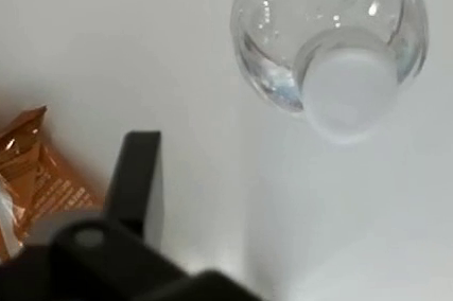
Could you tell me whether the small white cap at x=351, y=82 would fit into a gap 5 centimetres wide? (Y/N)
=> Y
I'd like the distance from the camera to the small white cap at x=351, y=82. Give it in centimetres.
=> It's 20.5 centimetres away.
